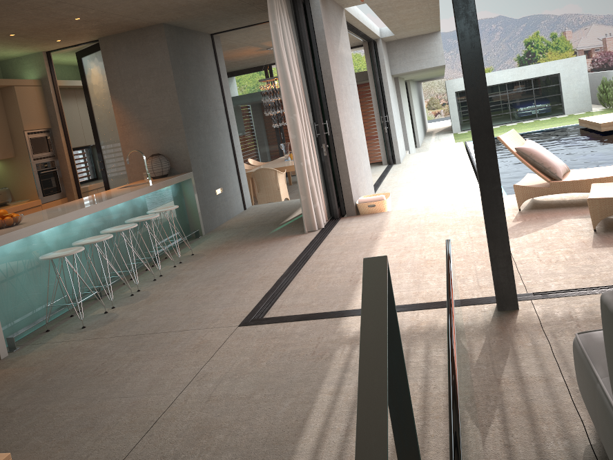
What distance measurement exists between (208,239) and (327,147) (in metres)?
2.00

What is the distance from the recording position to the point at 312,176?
7393mm

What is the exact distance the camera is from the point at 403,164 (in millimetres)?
15582

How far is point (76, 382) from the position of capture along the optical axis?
12.9ft

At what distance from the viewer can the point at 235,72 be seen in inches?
673

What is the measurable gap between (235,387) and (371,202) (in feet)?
15.8

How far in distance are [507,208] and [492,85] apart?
1041 inches

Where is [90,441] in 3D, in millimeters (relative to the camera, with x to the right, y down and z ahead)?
(-1088, 1055, 3129)

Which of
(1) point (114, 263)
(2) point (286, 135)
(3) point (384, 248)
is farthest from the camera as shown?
(2) point (286, 135)

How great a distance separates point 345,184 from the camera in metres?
7.98

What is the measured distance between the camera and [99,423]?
331cm

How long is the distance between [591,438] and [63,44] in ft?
26.6

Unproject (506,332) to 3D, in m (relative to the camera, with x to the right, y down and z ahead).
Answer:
(1.13, 0.58, 3.53)

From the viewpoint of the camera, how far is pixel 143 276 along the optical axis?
21.7 ft

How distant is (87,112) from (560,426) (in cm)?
927

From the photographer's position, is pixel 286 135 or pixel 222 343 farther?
pixel 286 135

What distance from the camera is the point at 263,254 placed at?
261 inches

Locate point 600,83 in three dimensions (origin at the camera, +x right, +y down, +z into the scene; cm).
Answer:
(1555, -774, 3214)

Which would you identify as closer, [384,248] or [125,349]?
[125,349]

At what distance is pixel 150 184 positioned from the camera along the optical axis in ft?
24.5

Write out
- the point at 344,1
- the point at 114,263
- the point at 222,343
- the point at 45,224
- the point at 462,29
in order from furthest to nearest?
the point at 344,1 > the point at 114,263 > the point at 45,224 > the point at 222,343 > the point at 462,29

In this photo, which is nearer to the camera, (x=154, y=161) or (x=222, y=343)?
(x=222, y=343)

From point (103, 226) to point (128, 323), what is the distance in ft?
5.88
